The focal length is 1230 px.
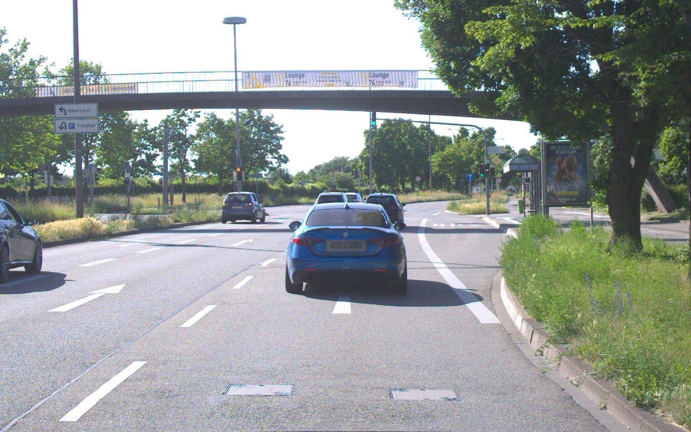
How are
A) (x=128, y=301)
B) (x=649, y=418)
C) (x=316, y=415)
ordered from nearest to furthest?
(x=649, y=418) → (x=316, y=415) → (x=128, y=301)

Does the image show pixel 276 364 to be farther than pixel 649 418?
Yes

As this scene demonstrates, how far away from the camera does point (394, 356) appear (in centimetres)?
1231

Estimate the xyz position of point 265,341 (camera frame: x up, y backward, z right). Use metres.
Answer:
(-1.40, -13.41, -0.84)

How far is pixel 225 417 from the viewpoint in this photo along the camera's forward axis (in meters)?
8.76

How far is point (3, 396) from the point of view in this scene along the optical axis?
9632 millimetres

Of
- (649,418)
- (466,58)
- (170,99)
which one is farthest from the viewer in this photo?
(170,99)

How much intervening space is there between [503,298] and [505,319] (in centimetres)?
312

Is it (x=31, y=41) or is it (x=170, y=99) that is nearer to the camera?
(x=170, y=99)

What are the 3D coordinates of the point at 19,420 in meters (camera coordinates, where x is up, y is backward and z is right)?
(-1.45, -8.59, -2.26)

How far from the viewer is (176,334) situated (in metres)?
13.9

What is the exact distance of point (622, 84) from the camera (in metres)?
23.4

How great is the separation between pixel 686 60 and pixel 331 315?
5.90 meters

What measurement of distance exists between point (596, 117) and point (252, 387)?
48.0 feet

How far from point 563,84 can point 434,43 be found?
4405 millimetres

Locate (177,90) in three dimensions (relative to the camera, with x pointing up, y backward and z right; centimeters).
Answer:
(547, -5628, -756)

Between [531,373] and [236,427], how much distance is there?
3.62 m

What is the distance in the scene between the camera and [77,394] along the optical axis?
9600mm

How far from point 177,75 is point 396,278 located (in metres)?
40.2

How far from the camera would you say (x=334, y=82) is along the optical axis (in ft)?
183

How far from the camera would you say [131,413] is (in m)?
8.75

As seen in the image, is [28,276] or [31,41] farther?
[31,41]

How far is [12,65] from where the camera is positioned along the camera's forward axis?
223ft
